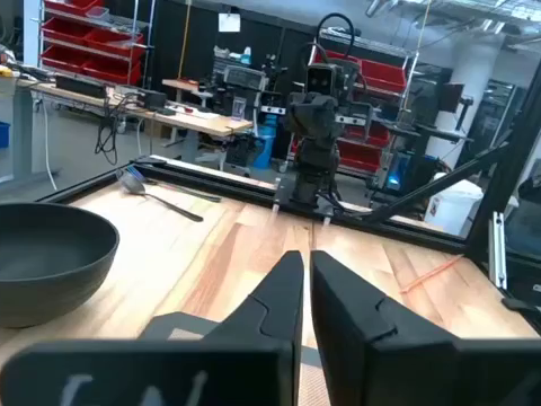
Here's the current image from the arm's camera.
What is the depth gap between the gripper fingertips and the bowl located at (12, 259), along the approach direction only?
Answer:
About 22.9 centimeters
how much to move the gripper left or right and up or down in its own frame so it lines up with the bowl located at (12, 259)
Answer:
27.6 centimeters to the left; 12.0 centimeters down
